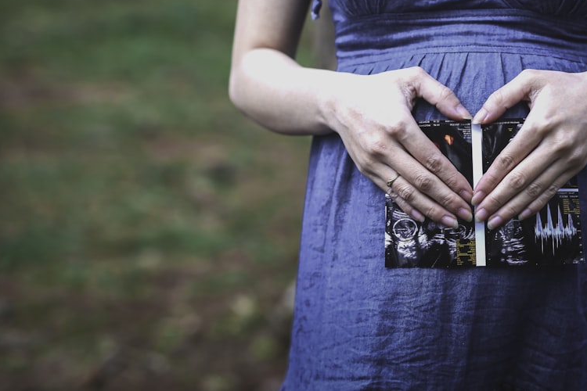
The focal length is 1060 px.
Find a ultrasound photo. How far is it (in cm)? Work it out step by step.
Position in the image: (497, 242)
Endpoints: (386, 205), (580, 224)
Apparent size = sqrt((580 - 386)^2 + (224 - 205)^2) = 195 px
Real size: about 16.0 cm
Depth = focal length * real size / apparent size = 1060 * 16.0 / 195 = 87.0 cm
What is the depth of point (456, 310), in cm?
88.1
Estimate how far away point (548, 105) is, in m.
0.853
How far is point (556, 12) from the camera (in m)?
0.909
